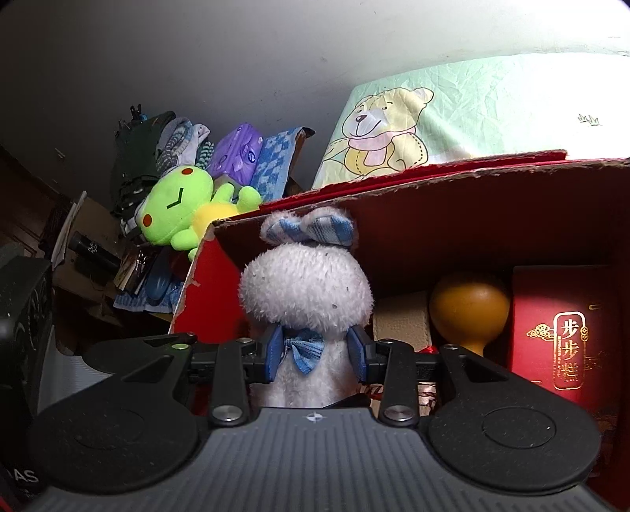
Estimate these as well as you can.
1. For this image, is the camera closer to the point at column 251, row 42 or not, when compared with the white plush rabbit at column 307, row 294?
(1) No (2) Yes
(1) No
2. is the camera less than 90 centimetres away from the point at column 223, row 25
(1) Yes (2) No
(1) Yes
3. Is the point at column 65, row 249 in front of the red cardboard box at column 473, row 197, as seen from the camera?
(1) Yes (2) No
(2) No
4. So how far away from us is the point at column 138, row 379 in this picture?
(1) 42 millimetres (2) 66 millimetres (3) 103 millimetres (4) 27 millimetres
(2) 66 millimetres
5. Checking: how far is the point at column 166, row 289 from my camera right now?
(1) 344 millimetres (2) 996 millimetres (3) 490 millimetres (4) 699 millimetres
(3) 490 millimetres
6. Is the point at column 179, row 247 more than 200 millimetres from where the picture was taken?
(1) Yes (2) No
(1) Yes
